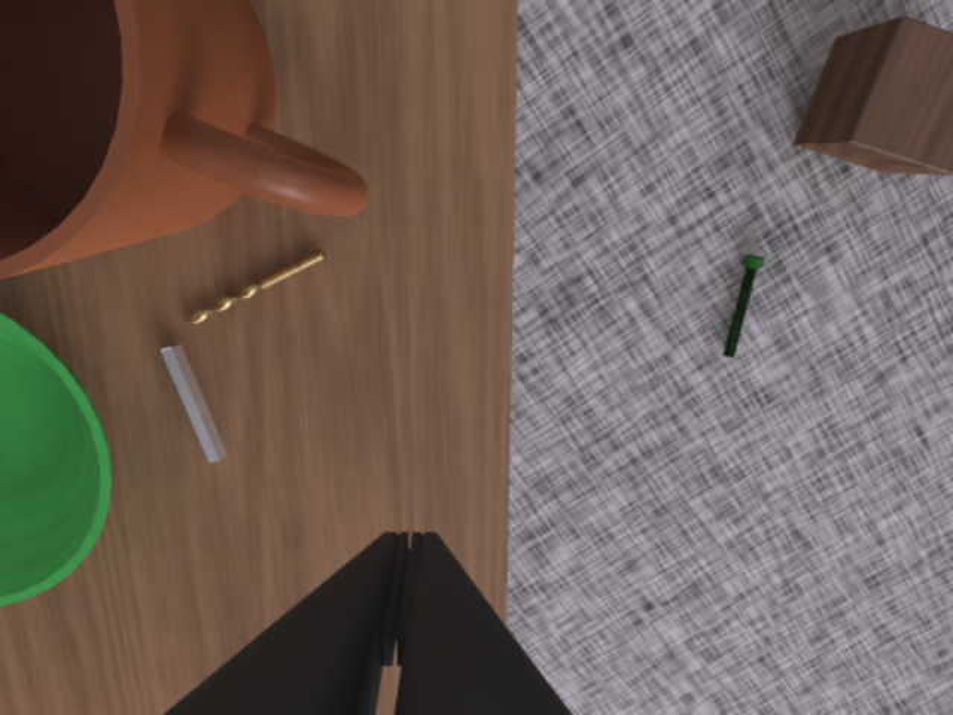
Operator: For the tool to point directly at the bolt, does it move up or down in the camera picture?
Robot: Up.
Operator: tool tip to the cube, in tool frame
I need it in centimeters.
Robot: 11.7 cm right, 8.3 cm up and 7.1 cm forward.
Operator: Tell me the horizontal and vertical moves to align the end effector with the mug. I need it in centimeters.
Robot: 4.7 cm left and 7.3 cm up.
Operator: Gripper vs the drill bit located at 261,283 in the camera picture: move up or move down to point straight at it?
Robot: Up.
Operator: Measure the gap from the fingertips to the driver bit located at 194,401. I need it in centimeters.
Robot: 12.3 cm.
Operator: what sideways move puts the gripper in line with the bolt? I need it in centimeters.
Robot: 9.8 cm right.
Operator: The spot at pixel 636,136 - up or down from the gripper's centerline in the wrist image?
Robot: Up.
